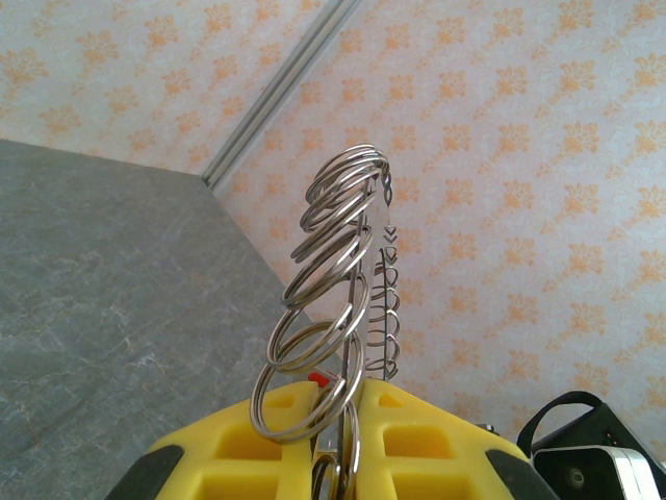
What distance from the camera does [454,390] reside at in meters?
0.722

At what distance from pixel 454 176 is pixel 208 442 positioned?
2.329ft

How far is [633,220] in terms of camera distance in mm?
605

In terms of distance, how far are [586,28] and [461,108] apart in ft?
0.681

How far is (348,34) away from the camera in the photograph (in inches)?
31.05

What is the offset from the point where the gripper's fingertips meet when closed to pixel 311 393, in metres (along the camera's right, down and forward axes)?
(-0.005, -0.006, -0.010)

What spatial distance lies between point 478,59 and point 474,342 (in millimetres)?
482

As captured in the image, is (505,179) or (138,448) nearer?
(138,448)

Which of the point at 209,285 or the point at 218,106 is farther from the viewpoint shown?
the point at 218,106

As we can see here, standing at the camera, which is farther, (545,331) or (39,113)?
(545,331)

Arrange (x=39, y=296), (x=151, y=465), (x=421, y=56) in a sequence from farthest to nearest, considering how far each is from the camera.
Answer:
(x=421, y=56) → (x=39, y=296) → (x=151, y=465)

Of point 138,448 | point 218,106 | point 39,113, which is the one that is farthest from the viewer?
point 218,106

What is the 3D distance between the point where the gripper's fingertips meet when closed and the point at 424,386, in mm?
706

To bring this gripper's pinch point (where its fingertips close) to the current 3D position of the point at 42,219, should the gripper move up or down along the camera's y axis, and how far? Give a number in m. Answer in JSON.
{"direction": "up", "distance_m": 0.073}

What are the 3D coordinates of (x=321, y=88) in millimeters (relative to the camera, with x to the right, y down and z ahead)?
(-14, -326, 818)

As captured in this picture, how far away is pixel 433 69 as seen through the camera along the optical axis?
722 millimetres

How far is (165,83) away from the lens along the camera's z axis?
2.221ft

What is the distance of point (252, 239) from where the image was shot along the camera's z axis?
904 mm

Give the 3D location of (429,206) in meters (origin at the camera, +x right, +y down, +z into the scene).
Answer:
(0.182, -0.079, 0.734)

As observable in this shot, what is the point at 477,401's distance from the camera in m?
0.707

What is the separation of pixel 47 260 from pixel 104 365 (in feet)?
0.468

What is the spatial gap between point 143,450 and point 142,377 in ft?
0.259

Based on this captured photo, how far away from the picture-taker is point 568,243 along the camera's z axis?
2.107 ft

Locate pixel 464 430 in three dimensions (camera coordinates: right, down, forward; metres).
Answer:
(0.023, 0.030, 0.069)

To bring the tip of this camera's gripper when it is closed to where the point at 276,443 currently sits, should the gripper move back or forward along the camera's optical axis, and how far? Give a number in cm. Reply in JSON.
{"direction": "back", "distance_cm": 2.6}

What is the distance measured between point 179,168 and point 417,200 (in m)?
0.489

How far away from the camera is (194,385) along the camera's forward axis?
470mm
